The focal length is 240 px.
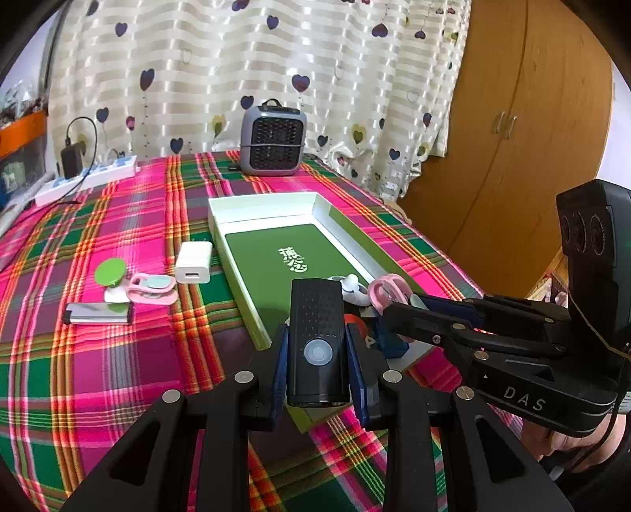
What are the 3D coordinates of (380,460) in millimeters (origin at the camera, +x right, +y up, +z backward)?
(44, -127, -119)

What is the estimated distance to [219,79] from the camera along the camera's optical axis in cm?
48.4

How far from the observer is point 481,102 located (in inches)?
24.11

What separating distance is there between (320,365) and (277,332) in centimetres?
2.5

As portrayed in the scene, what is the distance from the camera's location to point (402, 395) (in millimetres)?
67

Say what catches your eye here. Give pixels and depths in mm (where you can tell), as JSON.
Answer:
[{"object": "green floor", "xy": [268, 252], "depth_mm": 252}, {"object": "power strip", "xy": [87, 183]}, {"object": "silver-black stick", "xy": [99, 313]}, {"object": "grey heater", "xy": [273, 142], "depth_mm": 380}, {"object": "green disc", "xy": [111, 272], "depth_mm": 151}, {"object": "white charger", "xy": [194, 262], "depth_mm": 196}]

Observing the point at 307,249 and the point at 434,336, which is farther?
the point at 307,249

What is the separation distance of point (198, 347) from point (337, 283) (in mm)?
114

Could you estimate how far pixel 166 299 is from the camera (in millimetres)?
179

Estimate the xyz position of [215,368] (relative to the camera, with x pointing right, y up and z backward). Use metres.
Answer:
(-0.070, -0.071, -0.150)

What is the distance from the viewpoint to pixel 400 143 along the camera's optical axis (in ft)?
2.760

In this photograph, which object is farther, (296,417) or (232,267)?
(232,267)

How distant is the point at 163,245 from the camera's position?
0.230m

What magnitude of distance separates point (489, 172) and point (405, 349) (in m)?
0.897

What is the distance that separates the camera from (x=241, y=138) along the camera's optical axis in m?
0.367

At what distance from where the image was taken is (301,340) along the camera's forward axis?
0.106 metres

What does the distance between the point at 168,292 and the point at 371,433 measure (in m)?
0.195

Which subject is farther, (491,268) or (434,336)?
(491,268)
